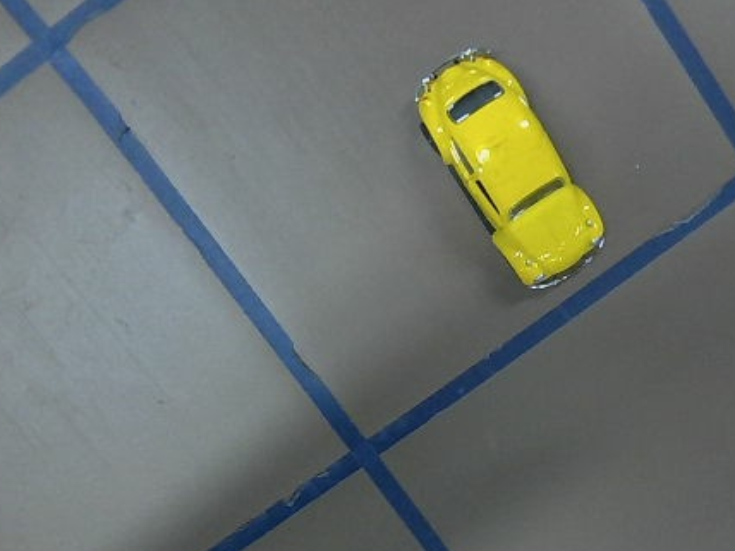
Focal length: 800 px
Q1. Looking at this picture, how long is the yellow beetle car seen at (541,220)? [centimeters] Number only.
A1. 11.4

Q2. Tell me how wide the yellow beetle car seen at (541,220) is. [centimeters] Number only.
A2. 4.4

